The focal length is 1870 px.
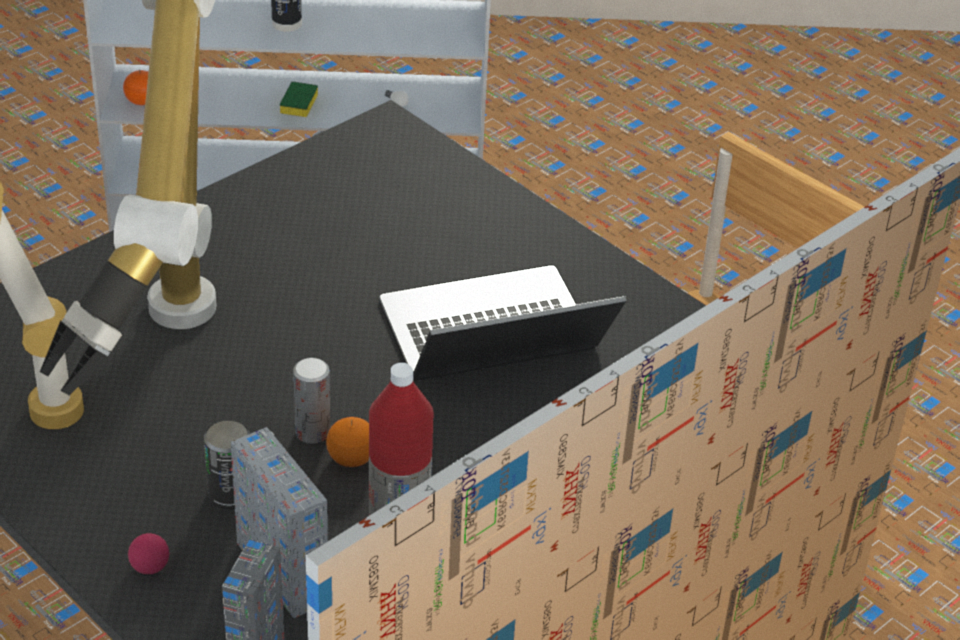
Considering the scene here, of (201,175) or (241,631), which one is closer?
(241,631)

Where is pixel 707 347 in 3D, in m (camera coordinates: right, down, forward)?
(0.283, 0.034, 2.321)

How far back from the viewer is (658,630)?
104.53 inches

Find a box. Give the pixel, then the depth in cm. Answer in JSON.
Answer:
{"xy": [278, 509], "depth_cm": 247.0}

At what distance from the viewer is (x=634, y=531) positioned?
8.002 ft

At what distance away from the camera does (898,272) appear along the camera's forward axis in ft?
8.565

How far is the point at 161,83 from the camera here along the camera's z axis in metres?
2.639

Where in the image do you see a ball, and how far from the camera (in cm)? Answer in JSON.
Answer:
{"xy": [148, 553], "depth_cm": 258.7}

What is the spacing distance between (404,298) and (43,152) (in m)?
2.176

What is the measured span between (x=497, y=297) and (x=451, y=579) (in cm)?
99.8

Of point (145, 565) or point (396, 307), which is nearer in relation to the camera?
point (145, 565)

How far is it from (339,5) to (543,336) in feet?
4.668

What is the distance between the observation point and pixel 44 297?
2.710 metres

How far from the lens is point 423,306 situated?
3.076 m

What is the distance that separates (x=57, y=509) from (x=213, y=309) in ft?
1.573

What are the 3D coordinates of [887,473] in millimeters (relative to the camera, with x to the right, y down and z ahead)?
(649, 245, 2975)

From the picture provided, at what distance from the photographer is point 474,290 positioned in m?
3.113

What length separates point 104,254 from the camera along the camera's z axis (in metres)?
3.167

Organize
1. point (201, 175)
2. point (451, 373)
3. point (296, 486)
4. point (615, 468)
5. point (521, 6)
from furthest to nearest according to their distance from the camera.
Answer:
point (521, 6), point (201, 175), point (451, 373), point (296, 486), point (615, 468)
